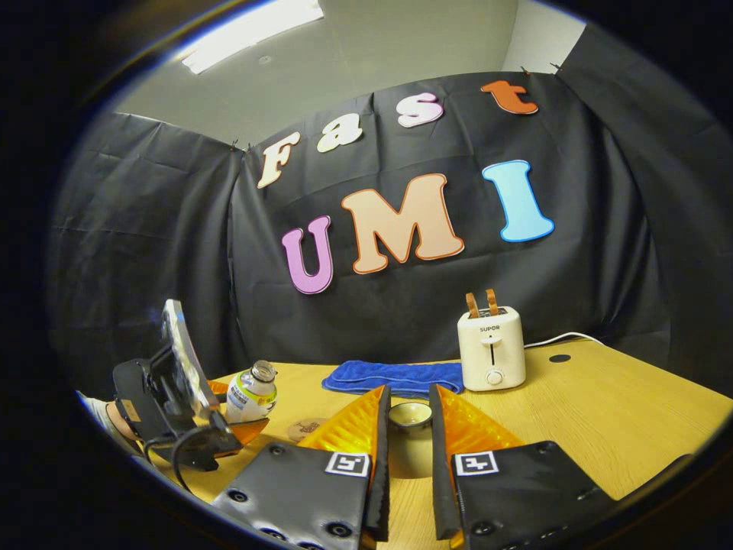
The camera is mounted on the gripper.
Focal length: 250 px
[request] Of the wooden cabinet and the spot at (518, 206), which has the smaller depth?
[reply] Not in frame.
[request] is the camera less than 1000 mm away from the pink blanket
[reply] Pink blanket not visible.
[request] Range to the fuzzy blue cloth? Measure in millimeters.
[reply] 506
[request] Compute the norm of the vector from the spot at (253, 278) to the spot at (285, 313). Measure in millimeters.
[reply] 268
